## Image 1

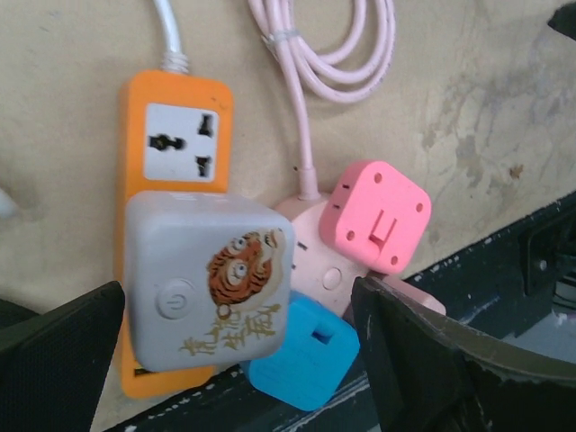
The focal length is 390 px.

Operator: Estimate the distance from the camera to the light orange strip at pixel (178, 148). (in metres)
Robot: 0.174 metres.
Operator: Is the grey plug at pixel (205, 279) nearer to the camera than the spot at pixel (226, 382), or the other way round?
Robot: The grey plug at pixel (205, 279).
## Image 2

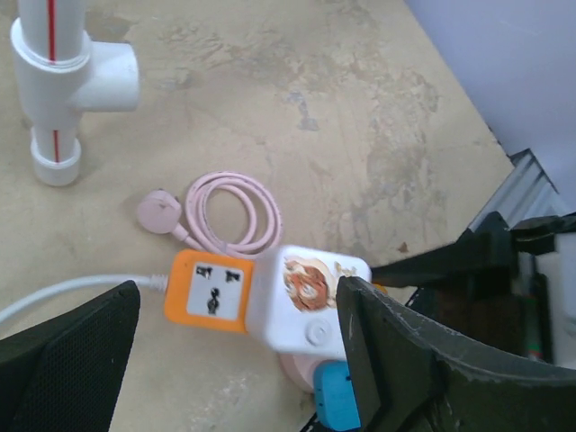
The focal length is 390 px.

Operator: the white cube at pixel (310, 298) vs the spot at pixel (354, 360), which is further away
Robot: The white cube at pixel (310, 298).
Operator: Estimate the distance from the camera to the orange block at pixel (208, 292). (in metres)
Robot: 0.245 metres.
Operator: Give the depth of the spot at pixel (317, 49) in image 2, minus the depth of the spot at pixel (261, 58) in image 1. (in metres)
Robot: 0.308 metres.
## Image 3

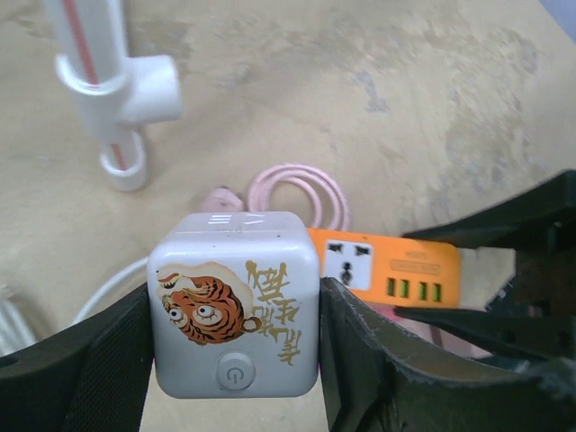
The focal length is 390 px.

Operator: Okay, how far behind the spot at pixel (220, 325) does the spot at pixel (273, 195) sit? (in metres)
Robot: 0.268 metres.
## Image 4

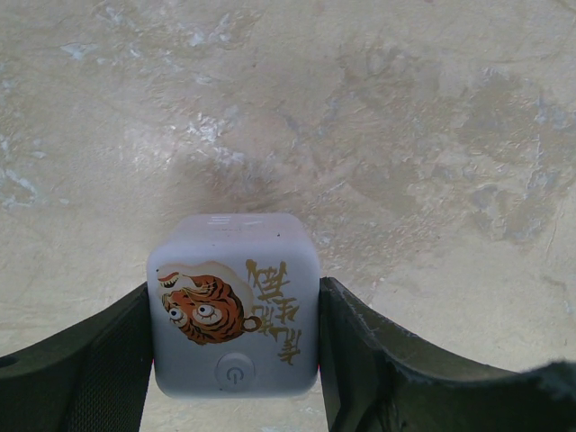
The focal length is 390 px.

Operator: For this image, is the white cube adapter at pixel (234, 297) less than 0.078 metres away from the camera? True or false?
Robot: False.
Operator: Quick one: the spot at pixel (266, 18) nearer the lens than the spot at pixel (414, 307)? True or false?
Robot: True.
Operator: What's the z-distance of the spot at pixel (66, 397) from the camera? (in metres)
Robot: 0.066 metres.
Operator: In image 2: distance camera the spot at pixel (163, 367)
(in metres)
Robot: 0.317 metres.
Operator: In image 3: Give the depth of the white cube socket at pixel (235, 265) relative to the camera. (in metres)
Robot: 0.116 metres.
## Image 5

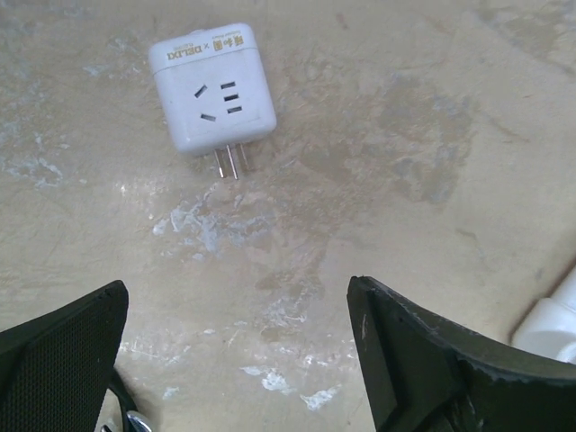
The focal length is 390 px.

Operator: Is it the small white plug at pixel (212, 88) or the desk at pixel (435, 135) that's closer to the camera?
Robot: The small white plug.
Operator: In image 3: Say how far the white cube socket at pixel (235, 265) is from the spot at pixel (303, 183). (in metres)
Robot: 0.284 metres.
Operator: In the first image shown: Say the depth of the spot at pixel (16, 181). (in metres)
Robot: 0.170 metres.
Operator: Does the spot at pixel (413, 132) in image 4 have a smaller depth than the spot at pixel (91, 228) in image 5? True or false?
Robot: True.
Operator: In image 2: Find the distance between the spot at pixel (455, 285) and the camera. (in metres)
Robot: 0.267 metres.
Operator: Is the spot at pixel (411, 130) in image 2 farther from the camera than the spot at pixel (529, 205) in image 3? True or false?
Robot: True.
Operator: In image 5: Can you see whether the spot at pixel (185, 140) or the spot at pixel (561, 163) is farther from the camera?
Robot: The spot at pixel (561, 163).
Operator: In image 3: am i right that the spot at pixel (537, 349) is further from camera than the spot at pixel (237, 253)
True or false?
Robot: True.
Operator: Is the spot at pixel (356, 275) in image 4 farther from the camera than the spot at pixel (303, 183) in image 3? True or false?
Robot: False.
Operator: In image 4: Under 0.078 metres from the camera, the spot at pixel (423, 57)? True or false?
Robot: False.
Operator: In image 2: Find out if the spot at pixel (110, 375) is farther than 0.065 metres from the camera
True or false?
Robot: True.
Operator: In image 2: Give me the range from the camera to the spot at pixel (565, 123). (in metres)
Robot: 0.665 metres.
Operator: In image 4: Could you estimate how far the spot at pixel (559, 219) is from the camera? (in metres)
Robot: 0.220 metres.
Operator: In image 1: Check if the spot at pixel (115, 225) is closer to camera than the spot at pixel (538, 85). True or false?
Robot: True.
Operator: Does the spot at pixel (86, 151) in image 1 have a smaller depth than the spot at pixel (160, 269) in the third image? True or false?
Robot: False.
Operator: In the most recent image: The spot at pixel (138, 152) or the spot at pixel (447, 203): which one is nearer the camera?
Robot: The spot at pixel (138, 152).
